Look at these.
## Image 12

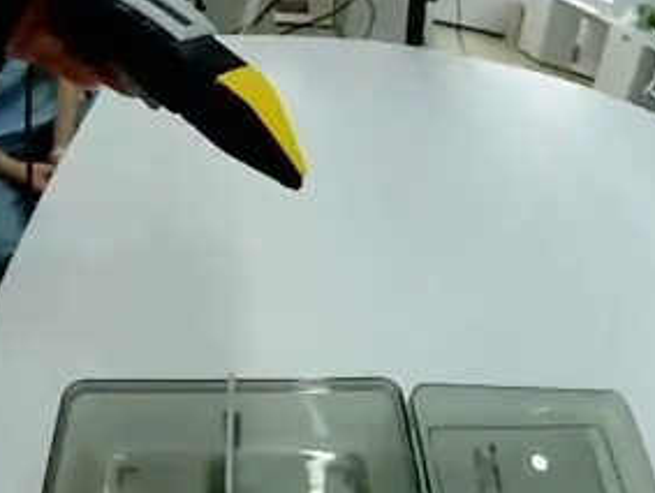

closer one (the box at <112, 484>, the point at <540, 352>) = box at <112, 484>
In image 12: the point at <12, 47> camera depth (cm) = 17.5
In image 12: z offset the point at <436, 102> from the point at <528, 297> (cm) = 23.0
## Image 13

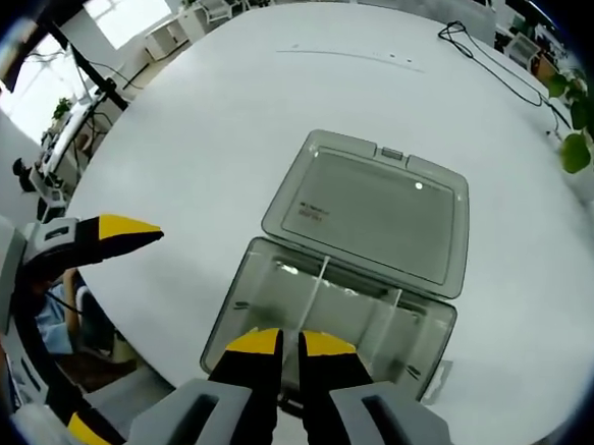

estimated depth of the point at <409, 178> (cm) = 17.3
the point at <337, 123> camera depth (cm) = 23.7
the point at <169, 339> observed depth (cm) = 17.8
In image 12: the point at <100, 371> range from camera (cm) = 19.9
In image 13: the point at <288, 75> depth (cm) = 29.4
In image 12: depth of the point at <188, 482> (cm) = 16.2
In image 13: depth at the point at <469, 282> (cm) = 14.9
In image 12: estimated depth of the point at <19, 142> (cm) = 88.3
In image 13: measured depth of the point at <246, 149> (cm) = 24.6
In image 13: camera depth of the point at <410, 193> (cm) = 16.8
